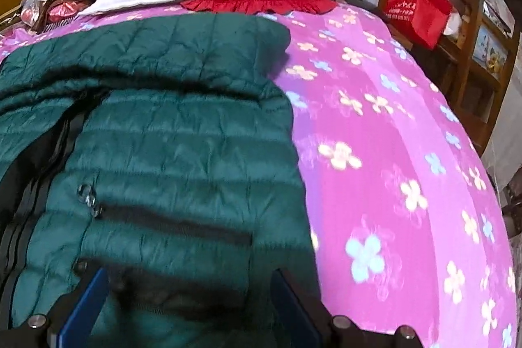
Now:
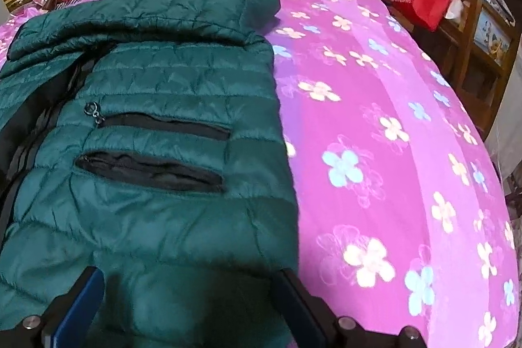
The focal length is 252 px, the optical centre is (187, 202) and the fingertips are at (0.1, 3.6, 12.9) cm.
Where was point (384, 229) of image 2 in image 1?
[399, 318]
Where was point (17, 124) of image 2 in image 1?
[2, 199]
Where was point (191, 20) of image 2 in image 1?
[198, 69]
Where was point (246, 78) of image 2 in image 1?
[266, 151]
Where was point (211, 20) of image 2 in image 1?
[222, 70]
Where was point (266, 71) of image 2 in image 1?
[287, 139]
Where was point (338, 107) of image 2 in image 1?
[359, 172]
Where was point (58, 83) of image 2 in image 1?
[43, 145]
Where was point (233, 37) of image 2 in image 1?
[247, 91]
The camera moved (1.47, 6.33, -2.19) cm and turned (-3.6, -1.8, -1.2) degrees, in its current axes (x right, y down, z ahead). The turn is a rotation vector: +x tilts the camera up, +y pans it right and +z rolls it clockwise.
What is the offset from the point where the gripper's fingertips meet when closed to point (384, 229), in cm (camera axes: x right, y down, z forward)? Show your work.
Match in image 1: (399, 318)
Lens distortion: too large to triangulate
Depth ~ 14.6 cm
Right of the camera ~ 14.8 cm
Down from the camera ~ 2.0 cm
Offset = (right, down, depth) - fingertips = (14.8, 2.0, 14.6) - (0.1, 3.6, 12.9) = (14.7, -1.6, 1.7) cm
Would closing now pinch that exact spot? no
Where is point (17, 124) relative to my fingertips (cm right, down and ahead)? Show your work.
Match in image 1: (2, 199)
Lens distortion: too large to triangulate
Depth ~ 20.4 cm
Right of the camera ~ -17.2 cm
Down from the camera ~ -8.0 cm
Offset = (right, down, depth) - fingertips = (-17.2, -8.0, 20.4) - (0.1, 3.6, 12.9) = (-17.3, -11.6, 7.5) cm
Would closing now pinch that exact spot? no
